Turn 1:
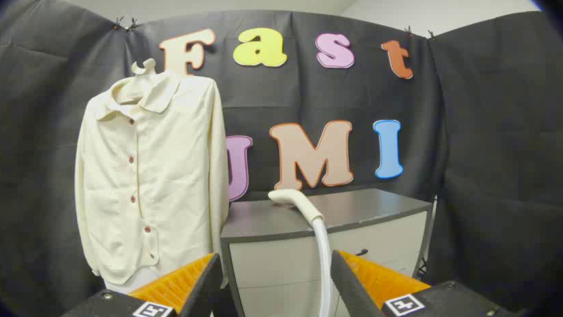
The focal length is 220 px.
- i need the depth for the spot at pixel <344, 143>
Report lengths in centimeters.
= 89.5
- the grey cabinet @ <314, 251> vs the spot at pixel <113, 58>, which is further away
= spot at pixel <113, 58>
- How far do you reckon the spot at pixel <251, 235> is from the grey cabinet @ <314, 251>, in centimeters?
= 13.9
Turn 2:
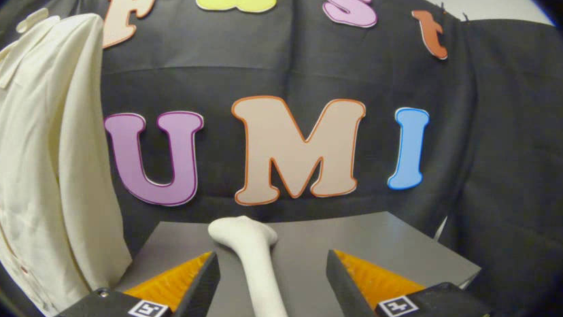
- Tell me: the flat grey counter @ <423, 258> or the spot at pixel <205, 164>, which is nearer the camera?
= flat grey counter @ <423, 258>
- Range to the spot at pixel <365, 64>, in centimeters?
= 54.4
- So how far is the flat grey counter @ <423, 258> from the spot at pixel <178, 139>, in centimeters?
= 63.1
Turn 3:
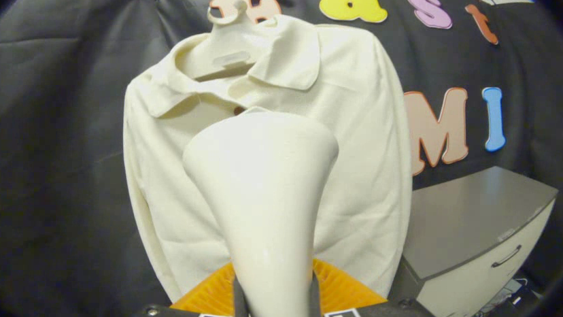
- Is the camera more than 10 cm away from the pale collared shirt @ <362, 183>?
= yes
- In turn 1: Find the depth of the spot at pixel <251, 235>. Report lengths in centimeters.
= 40.2
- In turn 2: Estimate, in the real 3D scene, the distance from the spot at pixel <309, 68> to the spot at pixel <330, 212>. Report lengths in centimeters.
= 47.3
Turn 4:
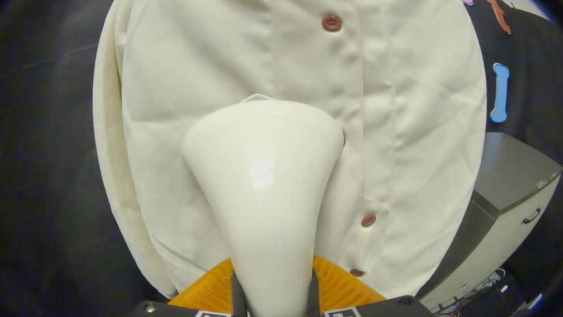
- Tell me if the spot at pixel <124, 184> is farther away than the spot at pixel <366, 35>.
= yes
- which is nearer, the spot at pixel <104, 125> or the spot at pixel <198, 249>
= spot at pixel <104, 125>
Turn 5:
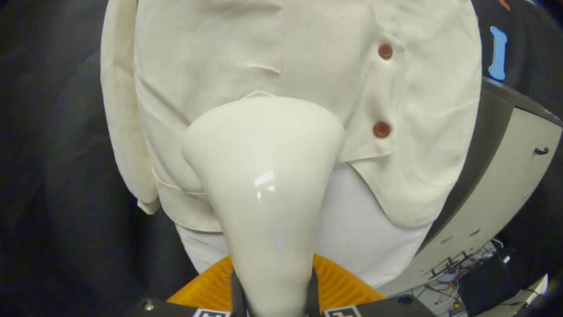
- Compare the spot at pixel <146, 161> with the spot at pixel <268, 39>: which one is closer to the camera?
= spot at pixel <268, 39>
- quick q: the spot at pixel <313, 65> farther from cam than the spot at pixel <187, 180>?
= no
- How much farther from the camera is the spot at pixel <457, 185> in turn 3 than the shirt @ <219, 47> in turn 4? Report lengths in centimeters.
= 37.0
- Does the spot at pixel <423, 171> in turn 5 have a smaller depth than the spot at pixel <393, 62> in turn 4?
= no
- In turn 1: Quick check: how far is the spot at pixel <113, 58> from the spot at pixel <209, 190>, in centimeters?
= 85.6
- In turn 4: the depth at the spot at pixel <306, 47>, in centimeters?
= 13.2
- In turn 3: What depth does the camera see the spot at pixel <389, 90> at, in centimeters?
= 24.3
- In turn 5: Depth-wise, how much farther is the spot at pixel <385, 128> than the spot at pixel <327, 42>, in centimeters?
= 3.4
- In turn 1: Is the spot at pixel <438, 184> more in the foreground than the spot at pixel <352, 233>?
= no
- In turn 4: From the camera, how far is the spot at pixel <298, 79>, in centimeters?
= 13.7
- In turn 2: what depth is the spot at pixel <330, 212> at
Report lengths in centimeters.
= 62.9
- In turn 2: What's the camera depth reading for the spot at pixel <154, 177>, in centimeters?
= 53.3
